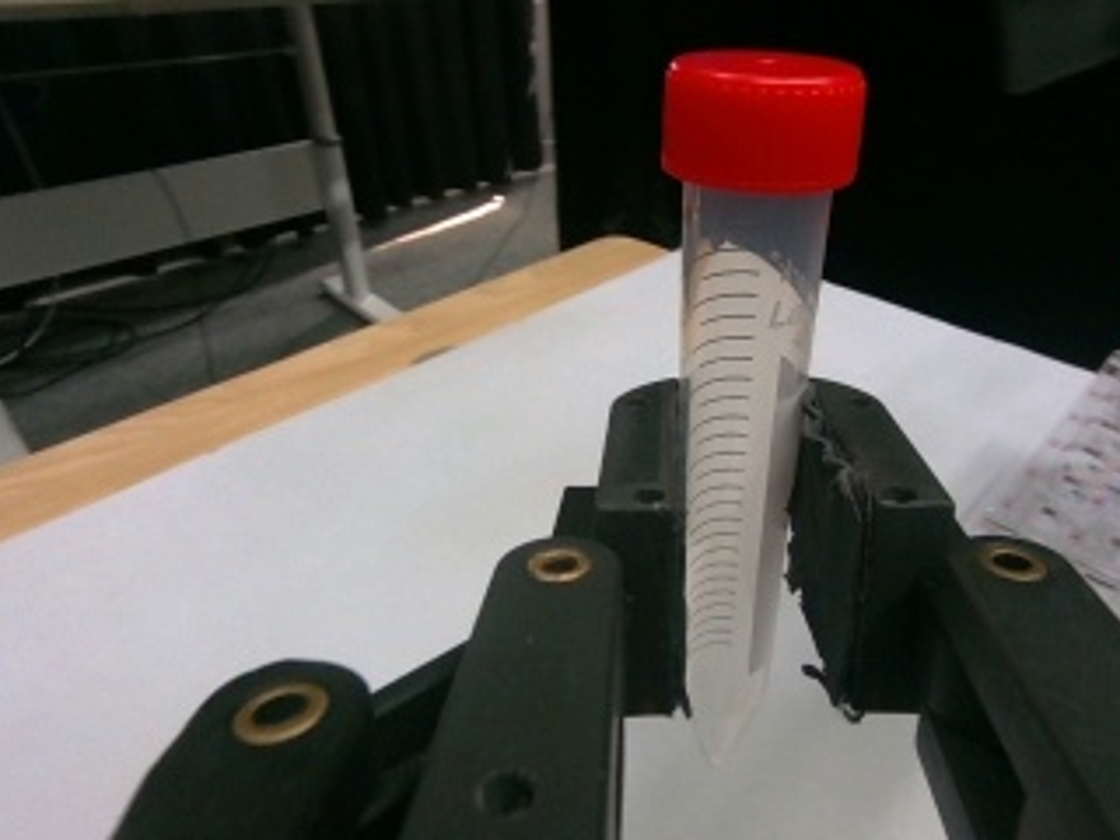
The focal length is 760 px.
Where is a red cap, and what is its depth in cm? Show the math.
Location: (764, 110)
Edge pixels: (667, 116), (860, 126)
Span in the image = √((860 - 667)² + (126 - 116)²) = 193 px
Actual span ≈ 1.8 cm
Depth = focal length · actual span / span in the image = 760 · 1.8 / 193 = 7.1 cm
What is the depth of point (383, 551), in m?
0.332
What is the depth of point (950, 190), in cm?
89.0
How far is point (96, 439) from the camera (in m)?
0.420
